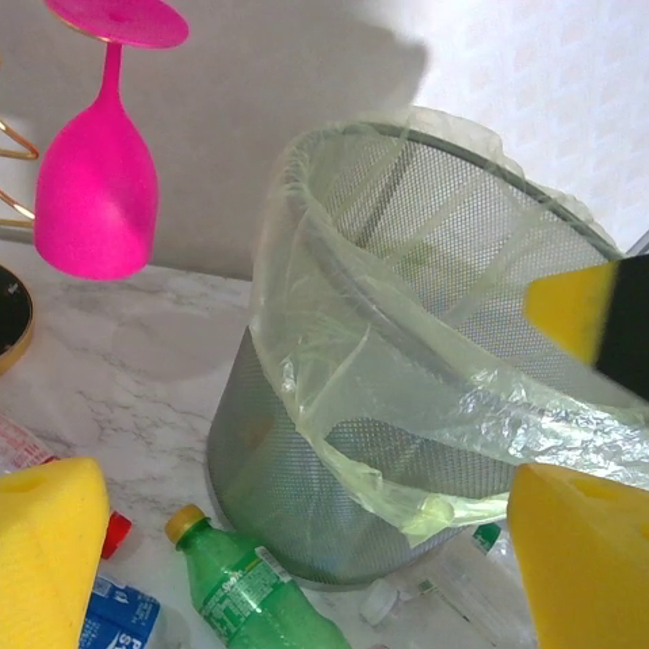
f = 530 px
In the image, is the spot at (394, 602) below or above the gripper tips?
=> below
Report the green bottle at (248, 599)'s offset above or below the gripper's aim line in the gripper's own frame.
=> 25.9 cm down
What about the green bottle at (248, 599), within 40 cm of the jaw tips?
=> yes
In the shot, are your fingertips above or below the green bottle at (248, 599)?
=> above
